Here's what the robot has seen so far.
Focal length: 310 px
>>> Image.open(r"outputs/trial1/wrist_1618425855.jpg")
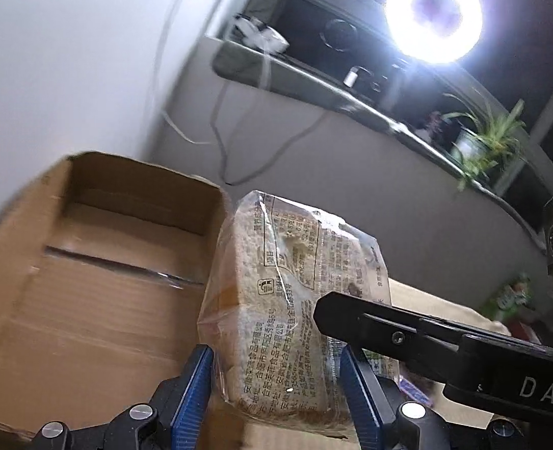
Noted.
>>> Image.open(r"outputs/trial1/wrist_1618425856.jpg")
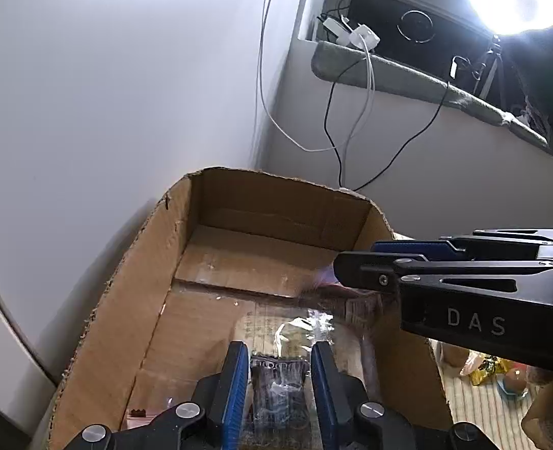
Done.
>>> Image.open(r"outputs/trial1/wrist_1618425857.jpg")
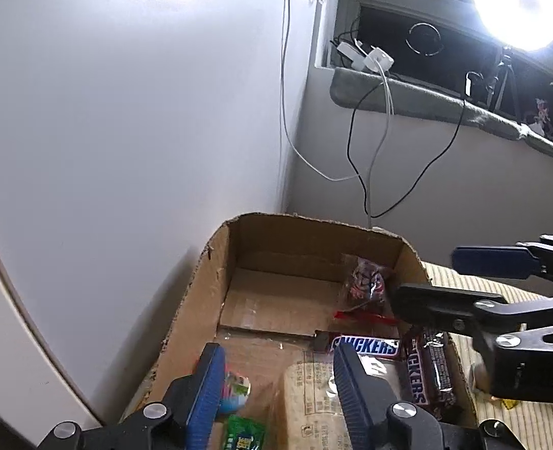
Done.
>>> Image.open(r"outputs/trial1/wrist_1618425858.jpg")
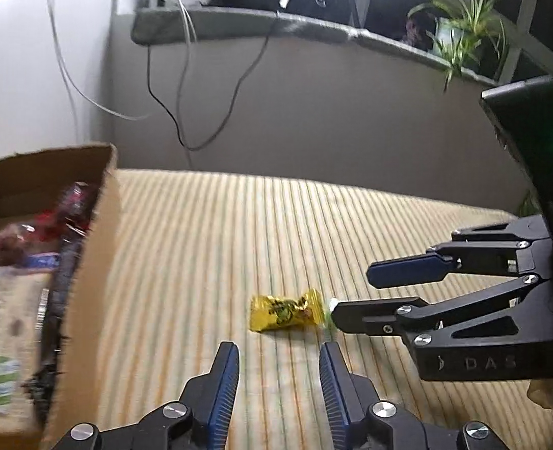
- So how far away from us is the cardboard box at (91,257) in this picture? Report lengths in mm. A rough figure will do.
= 148
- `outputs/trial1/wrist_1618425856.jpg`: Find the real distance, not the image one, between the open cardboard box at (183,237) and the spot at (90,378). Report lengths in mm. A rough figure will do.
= 156
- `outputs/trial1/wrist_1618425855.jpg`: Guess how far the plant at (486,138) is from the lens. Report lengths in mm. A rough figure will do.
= 681
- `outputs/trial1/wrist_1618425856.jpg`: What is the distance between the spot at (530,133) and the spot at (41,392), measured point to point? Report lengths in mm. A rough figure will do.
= 845
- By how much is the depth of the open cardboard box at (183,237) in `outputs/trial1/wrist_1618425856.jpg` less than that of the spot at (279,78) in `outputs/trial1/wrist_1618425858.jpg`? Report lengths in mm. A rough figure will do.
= 317
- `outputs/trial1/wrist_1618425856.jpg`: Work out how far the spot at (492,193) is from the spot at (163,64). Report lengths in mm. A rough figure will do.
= 695
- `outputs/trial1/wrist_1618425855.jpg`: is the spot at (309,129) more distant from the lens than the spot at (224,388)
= Yes
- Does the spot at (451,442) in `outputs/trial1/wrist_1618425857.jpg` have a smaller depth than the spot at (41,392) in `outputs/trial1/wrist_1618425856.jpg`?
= Yes
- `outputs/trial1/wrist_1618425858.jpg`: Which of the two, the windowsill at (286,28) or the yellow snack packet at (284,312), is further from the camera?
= windowsill
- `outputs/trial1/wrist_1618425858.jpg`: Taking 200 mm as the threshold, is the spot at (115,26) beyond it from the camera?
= Yes
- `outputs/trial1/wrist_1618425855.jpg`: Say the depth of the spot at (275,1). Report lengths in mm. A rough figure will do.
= 1127
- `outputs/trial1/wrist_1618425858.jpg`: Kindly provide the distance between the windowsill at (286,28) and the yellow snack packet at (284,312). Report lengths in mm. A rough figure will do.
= 535
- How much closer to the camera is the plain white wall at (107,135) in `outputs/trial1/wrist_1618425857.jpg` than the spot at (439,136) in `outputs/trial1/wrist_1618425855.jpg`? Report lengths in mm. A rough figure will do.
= 1133
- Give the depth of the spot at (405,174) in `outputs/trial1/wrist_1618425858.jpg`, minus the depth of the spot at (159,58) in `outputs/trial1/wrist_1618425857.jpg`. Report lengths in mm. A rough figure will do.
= 567
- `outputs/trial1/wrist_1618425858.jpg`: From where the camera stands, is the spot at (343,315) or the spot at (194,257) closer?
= spot at (343,315)
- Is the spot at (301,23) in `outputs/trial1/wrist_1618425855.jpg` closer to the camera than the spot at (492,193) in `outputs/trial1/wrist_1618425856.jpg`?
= No
